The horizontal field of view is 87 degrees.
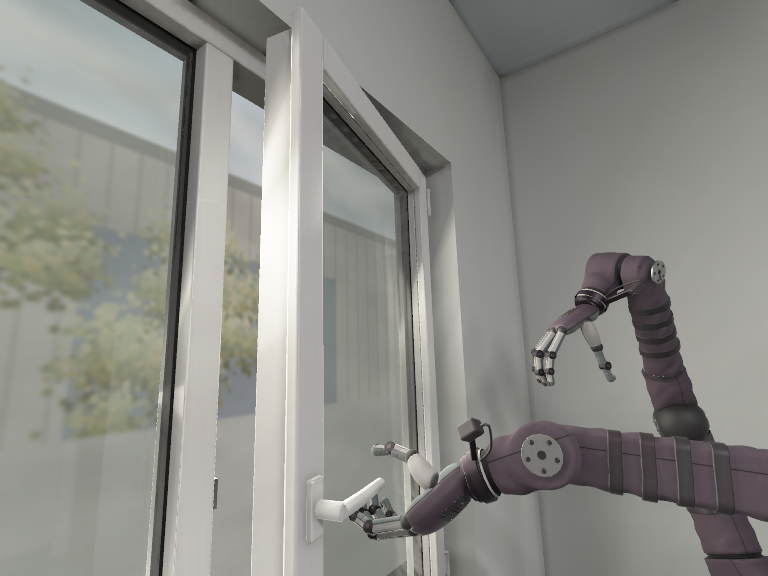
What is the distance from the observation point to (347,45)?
0.81 metres

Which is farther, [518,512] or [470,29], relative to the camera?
[470,29]

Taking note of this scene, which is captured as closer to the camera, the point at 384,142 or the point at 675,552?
the point at 384,142

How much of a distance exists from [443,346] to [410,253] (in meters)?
0.27

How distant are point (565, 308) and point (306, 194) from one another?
3.810 feet

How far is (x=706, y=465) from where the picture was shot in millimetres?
454

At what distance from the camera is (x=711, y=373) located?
1166 millimetres

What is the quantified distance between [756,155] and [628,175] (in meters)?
0.32

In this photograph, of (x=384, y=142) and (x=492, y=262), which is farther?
(x=492, y=262)

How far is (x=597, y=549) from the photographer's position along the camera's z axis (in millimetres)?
1270

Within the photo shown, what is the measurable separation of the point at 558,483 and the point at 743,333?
1.07 meters

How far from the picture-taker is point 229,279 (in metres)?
2.52

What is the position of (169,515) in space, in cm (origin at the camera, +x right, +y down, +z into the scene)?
(-27.8, 29.5, 52.2)

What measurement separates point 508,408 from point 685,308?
613 millimetres

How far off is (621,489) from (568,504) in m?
1.03

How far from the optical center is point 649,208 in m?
1.31

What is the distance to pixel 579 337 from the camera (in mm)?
1381

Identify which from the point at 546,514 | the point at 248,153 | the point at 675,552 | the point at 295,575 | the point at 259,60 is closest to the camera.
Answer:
the point at 295,575

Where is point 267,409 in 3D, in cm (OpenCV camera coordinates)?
(-15.1, 15.7, 52.2)

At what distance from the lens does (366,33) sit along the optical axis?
0.87 metres

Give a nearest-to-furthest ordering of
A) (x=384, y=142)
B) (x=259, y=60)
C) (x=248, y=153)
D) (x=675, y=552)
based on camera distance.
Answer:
(x=259, y=60) < (x=384, y=142) < (x=675, y=552) < (x=248, y=153)

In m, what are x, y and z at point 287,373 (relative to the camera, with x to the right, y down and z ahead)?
(-0.120, 0.106, 0.501)

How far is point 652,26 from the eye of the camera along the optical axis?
1378 mm
